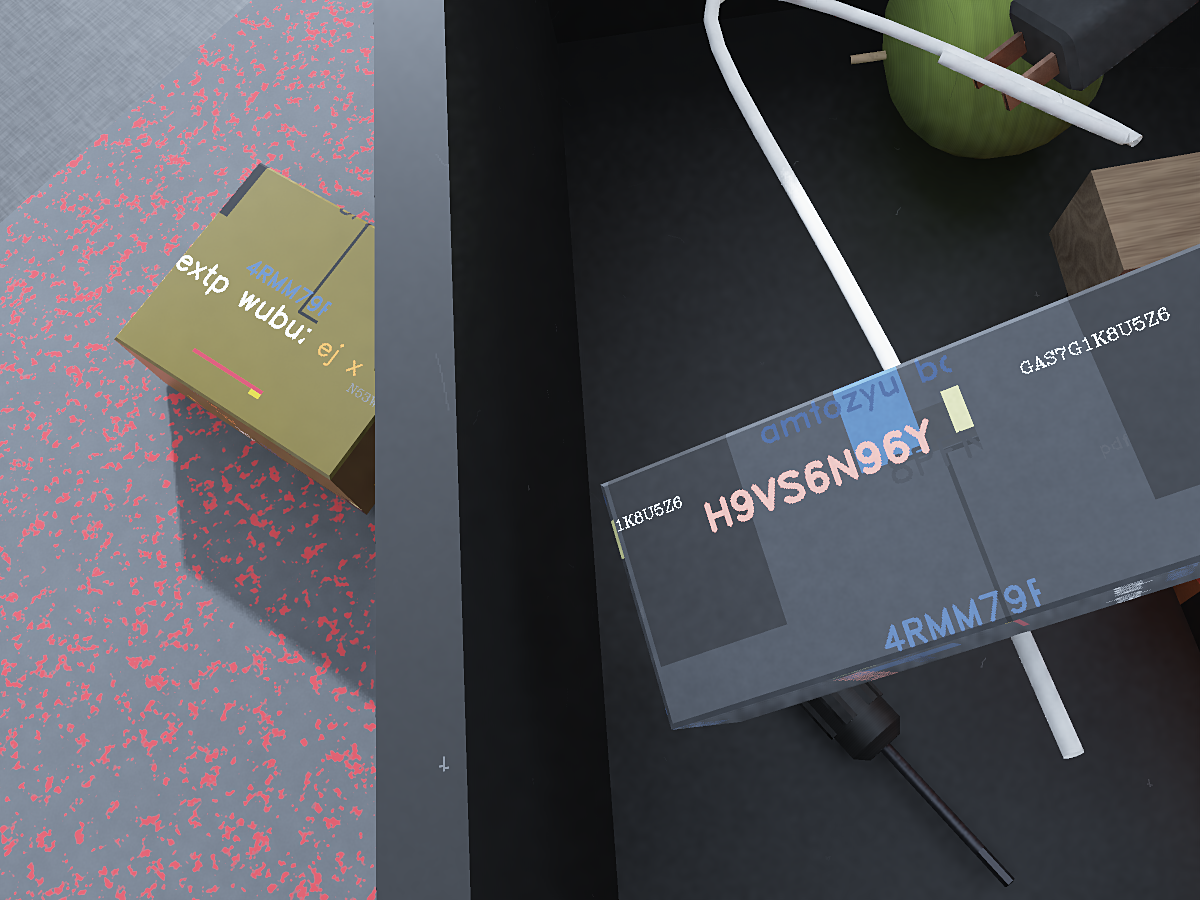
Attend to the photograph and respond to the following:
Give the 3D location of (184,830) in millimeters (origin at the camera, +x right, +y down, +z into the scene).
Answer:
(-116, 106, 330)

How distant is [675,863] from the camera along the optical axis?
30.7 centimetres

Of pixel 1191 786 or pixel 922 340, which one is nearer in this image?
pixel 1191 786

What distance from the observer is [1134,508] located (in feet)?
0.539

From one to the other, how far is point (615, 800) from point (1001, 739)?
0.102 m

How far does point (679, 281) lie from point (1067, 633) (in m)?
0.151

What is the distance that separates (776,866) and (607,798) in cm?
4.7

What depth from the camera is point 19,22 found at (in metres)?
1.418

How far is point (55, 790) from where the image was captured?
1.110 ft

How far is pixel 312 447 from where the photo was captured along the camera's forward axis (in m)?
0.328

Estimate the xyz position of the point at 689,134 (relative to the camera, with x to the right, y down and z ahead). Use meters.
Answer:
(0.029, -0.103, 0.385)

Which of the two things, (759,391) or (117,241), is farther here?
(117,241)

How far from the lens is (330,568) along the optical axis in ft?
1.152

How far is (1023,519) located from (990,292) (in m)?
0.199

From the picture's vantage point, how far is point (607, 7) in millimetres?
390

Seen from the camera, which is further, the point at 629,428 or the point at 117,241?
the point at 117,241

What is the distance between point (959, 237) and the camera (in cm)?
35.9

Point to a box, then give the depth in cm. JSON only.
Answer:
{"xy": [275, 330], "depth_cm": 34.3}
